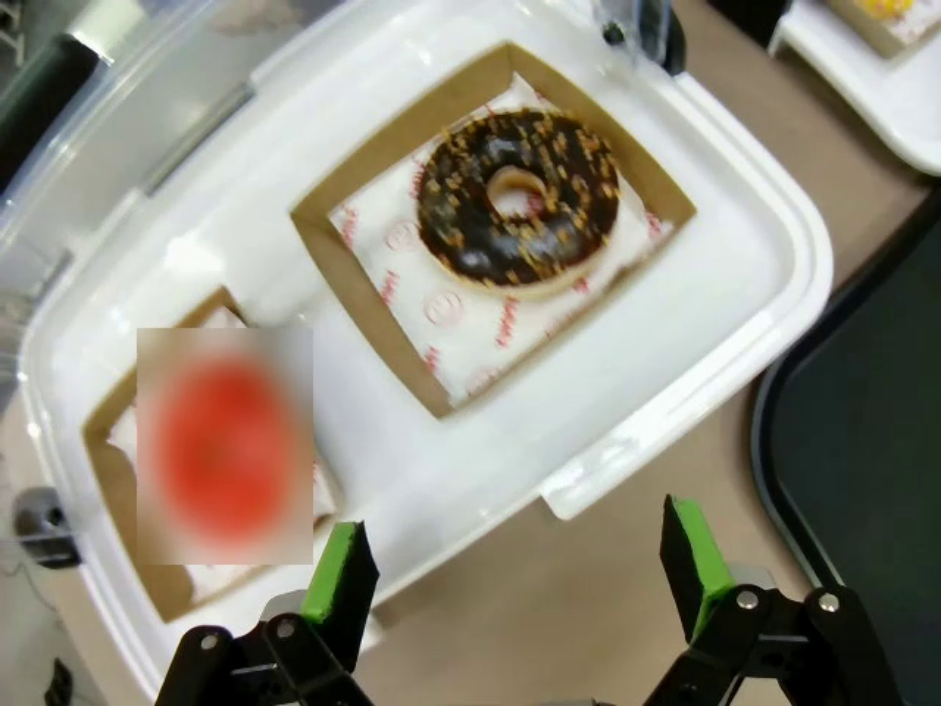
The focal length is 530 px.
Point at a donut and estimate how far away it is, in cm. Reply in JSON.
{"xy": [537, 150], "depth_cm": 22.2}
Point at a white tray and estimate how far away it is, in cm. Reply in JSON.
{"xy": [740, 283], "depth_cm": 22.5}
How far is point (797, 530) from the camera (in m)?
0.21
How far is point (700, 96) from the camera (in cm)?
22.1
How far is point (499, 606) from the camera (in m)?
0.24
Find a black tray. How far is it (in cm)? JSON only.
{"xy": [847, 408], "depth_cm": 21.3}
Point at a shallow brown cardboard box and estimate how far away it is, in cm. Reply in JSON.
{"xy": [485, 77], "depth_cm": 24.2}
